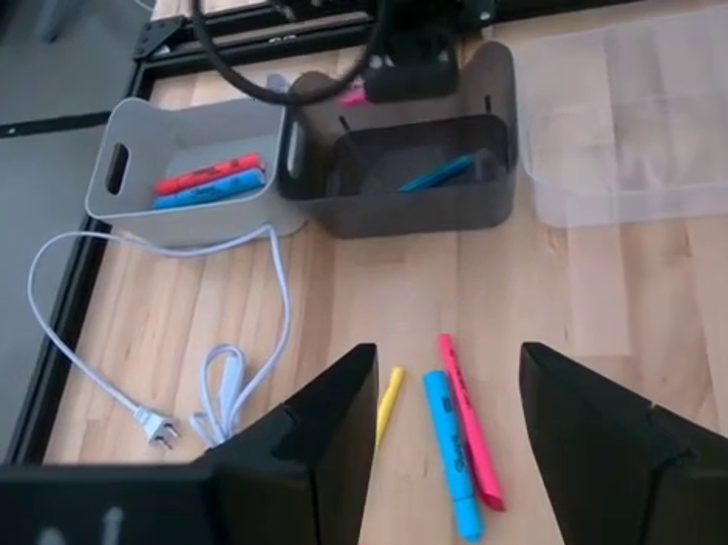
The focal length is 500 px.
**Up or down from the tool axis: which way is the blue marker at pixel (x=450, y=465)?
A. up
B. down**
B. down

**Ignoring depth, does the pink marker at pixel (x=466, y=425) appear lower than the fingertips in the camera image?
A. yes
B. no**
A. yes

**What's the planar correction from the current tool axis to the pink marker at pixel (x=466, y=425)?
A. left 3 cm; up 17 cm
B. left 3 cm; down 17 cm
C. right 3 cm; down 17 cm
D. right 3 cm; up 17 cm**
C. right 3 cm; down 17 cm

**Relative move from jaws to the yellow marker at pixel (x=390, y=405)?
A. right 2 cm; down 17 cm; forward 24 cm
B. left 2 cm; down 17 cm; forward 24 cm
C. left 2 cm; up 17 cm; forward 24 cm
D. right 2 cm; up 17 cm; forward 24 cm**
B. left 2 cm; down 17 cm; forward 24 cm

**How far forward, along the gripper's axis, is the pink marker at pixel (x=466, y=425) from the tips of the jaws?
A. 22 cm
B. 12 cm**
A. 22 cm

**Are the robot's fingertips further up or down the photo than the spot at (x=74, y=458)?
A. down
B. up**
B. up

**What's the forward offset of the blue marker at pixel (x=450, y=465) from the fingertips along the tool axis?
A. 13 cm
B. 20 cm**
B. 20 cm

